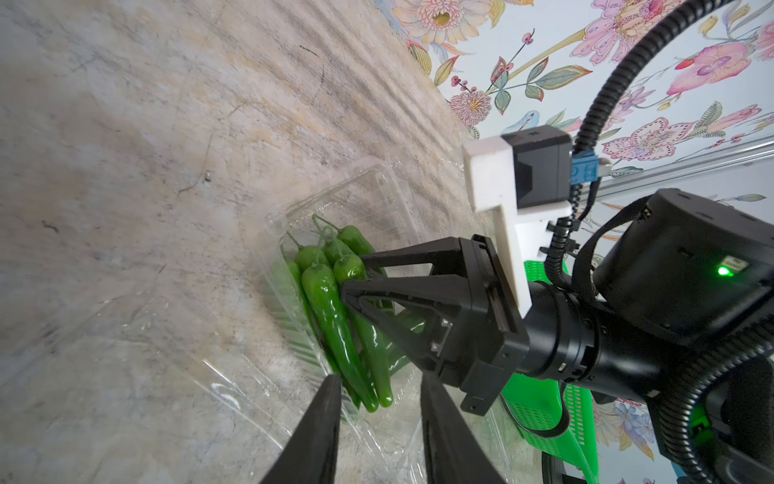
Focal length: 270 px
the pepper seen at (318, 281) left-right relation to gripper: Left
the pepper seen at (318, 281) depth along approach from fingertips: 7 centimetres
